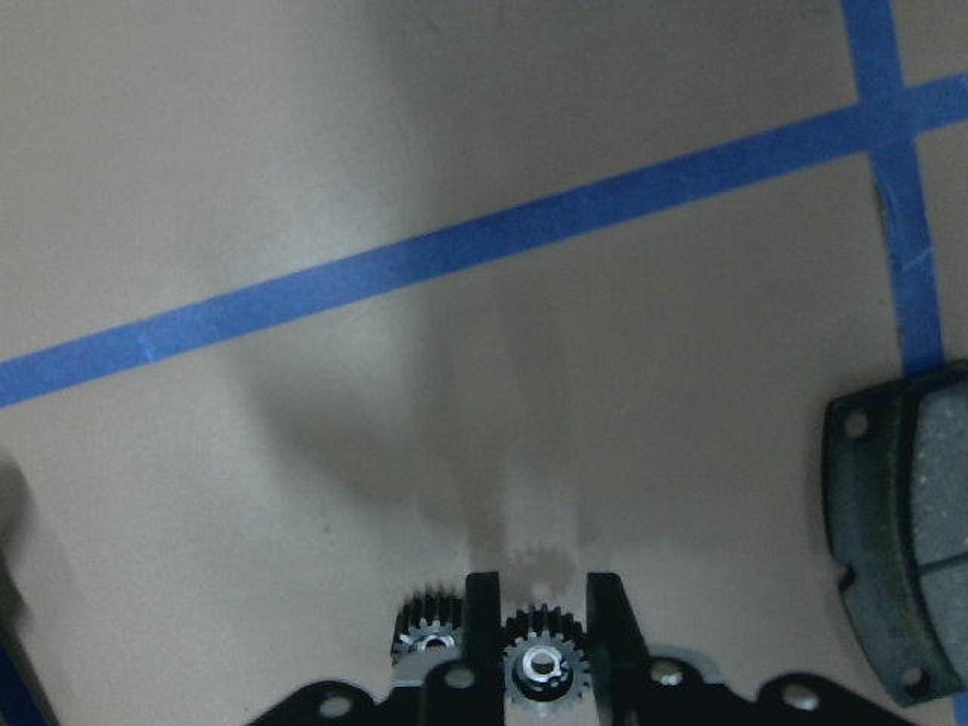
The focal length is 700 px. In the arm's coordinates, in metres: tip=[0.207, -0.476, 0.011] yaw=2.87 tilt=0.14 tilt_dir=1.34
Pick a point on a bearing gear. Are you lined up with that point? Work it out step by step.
Bearing gear: at (546, 666)
Where the gripper would land: (542, 616)
Error right in the picture ≈ -0.001 m
Error up in the picture ≈ -0.005 m
Picture right, in the arm's axes = (cos(yaw), sin(yaw)) = (cos(2.87), sin(2.87)) = (-0.963, 0.268)
Picture up, in the arm's axes = (-sin(yaw), cos(yaw)) = (-0.268, -0.963)
Move = error right * picture right + error up * picture up = -0.001 * (-0.963, 0.268) + (-0.005) * (-0.268, -0.963) = (0.002, 0.005) m
Target = tip + move = (0.207, -0.476) + (0.002, 0.005) = (0.209, -0.471) m
Length of the move = sqrt(0.002^2 + 0.005^2) = 0.005 m
Lined up (within 0.02 m)? 0.005 < 0.02, so yes
